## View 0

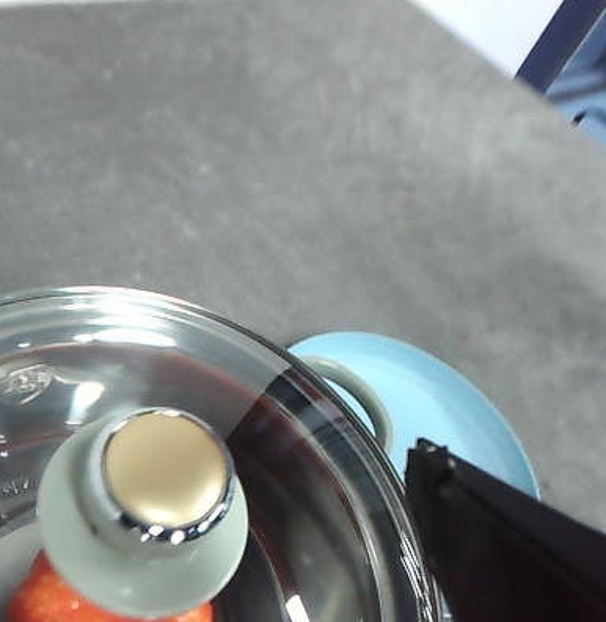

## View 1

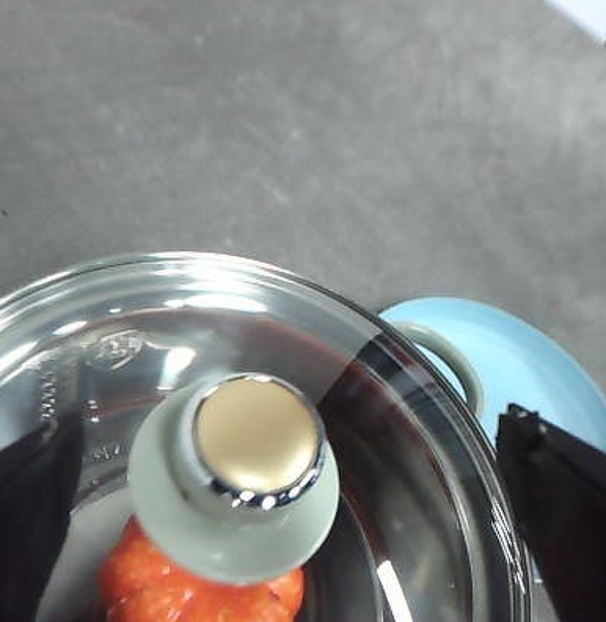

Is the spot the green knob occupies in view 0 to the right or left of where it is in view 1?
left

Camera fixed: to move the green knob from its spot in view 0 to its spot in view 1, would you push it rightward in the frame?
yes

